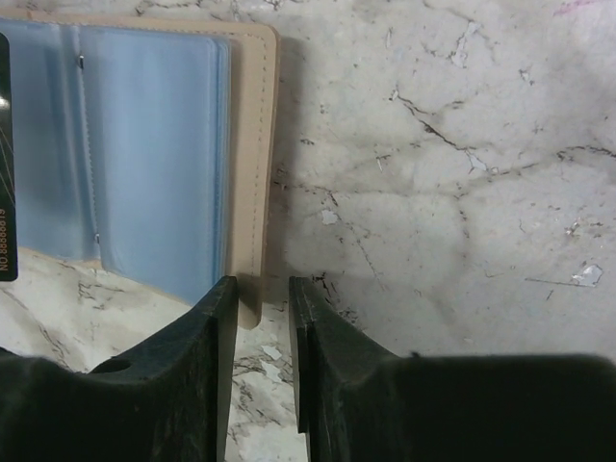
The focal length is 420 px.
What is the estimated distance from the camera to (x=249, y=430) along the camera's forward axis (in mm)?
199

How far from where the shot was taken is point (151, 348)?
8.1cm

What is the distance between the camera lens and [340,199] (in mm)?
145

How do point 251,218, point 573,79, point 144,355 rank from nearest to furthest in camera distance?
point 144,355, point 573,79, point 251,218

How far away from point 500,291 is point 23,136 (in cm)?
18.6

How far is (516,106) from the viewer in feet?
0.399

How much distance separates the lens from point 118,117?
0.476 feet

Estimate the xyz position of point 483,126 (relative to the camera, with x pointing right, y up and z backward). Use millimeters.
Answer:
(52, 31, -126)

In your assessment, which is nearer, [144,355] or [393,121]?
[144,355]

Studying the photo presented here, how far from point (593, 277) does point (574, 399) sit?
120mm

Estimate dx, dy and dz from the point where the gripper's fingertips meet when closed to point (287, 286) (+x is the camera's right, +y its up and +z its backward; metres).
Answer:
(0.008, -0.002, -0.015)

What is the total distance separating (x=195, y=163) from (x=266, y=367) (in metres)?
0.095

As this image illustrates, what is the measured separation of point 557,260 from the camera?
0.439 feet

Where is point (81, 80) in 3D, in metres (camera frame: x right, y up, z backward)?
(-0.083, 0.055, -0.147)

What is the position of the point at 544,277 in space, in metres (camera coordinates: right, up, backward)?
(0.075, -0.015, -0.136)

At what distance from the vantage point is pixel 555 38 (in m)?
0.114

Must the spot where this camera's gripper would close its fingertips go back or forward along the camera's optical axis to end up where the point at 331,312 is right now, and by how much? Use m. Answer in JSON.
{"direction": "back", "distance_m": 0.042}

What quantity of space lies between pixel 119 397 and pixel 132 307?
16.3 cm

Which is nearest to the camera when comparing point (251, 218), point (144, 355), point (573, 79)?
point (144, 355)

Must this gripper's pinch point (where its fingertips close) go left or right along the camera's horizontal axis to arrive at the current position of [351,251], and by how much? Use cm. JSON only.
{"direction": "right", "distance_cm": 3.1}

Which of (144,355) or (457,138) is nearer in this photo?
(144,355)

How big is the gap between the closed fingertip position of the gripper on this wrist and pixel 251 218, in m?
0.025

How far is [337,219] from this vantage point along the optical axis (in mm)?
148

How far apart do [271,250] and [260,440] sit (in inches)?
4.02

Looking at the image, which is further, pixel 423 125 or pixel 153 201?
pixel 153 201

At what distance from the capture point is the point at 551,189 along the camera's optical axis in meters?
0.127
